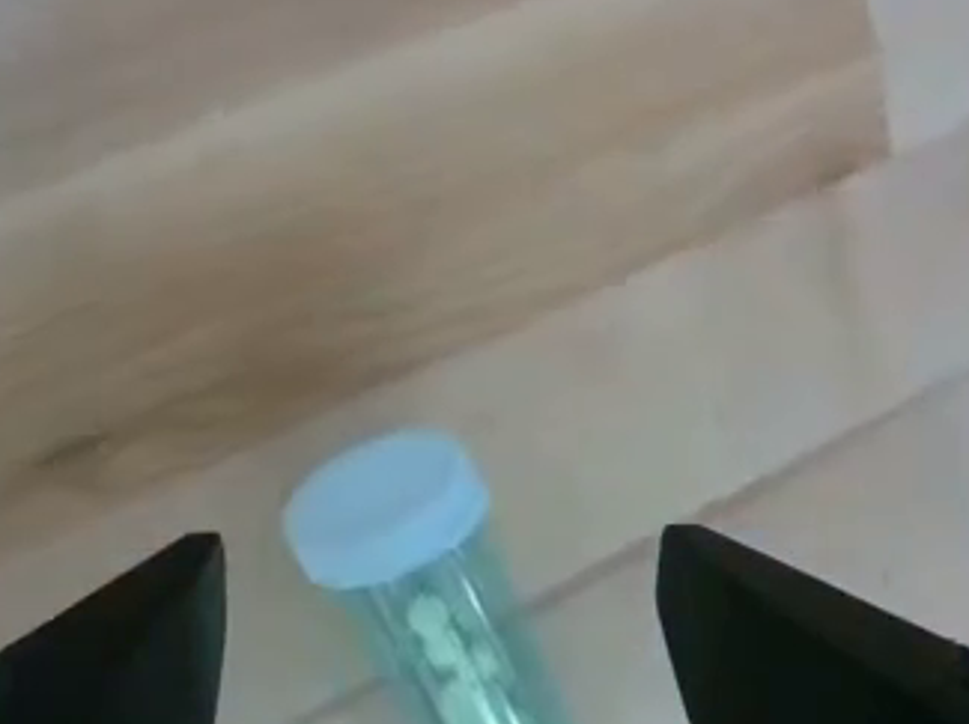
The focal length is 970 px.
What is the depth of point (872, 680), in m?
0.07
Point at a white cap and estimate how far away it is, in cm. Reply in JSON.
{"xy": [389, 507], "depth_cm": 14.7}
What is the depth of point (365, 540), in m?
0.15
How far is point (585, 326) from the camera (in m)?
0.15
